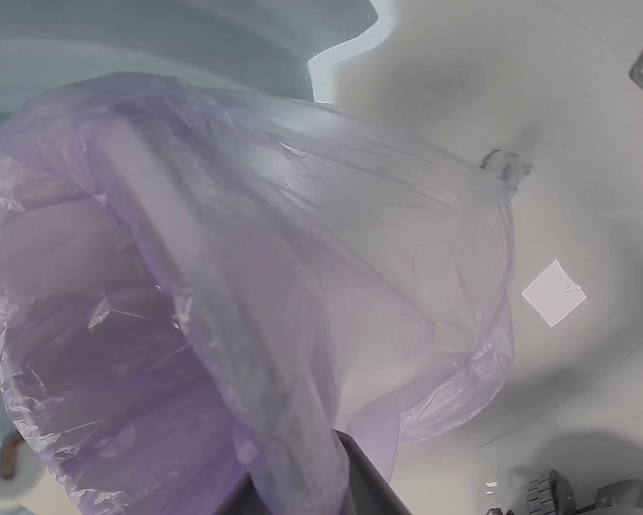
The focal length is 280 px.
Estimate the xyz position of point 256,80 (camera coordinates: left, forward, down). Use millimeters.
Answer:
(98, 395, -277)

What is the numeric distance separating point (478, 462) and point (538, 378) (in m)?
0.265

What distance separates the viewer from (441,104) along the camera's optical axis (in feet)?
1.471

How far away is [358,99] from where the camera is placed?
529 mm

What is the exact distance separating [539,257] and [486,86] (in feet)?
0.976

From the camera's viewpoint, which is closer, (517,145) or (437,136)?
(517,145)

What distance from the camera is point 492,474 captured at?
1.528 ft

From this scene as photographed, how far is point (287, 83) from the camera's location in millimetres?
459

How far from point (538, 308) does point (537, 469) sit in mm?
382

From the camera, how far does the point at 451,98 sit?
0.436 metres

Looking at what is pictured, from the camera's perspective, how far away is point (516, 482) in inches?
17.02

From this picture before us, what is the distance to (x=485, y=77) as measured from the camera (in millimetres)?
396

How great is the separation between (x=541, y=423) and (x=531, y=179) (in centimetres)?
46.2

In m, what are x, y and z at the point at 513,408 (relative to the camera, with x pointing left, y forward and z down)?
(-0.390, 0.437, 0.287)

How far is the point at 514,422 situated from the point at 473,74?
65.8 cm

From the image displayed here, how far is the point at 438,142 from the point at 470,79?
0.127m

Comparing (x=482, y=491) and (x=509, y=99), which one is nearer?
(x=509, y=99)

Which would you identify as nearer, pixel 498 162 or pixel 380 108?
pixel 498 162

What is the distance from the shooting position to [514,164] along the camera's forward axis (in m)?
0.371

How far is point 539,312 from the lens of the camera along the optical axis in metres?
0.403

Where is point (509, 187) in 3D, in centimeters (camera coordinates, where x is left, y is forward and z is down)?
(-26.7, 35.5, -10.7)
